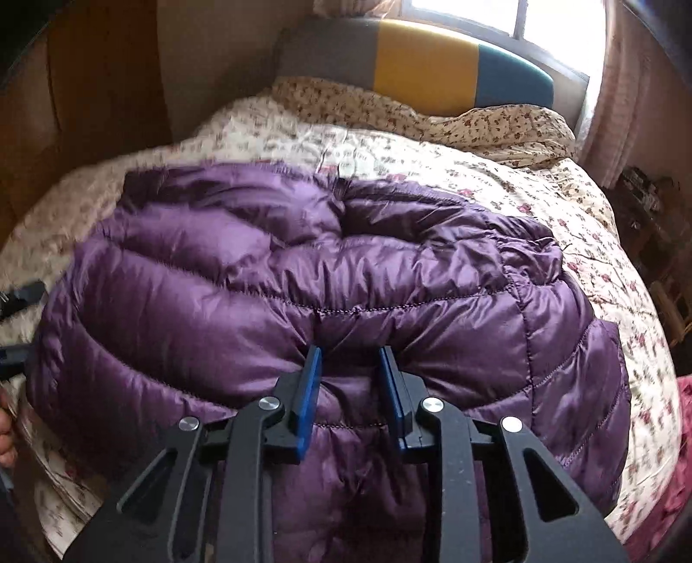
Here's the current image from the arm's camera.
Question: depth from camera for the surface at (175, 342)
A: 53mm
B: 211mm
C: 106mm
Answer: C

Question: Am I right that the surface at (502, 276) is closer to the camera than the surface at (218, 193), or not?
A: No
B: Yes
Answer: B

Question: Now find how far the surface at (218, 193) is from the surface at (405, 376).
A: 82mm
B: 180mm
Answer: B

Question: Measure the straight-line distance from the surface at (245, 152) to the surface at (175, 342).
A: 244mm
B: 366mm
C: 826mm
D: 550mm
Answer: B

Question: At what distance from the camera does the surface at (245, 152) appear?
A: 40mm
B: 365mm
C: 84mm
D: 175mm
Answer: B

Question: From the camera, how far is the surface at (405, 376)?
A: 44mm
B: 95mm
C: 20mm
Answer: B

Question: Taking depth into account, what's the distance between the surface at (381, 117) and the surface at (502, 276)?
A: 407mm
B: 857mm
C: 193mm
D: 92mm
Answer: B

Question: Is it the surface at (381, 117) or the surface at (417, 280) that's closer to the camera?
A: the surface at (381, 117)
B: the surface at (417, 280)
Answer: B

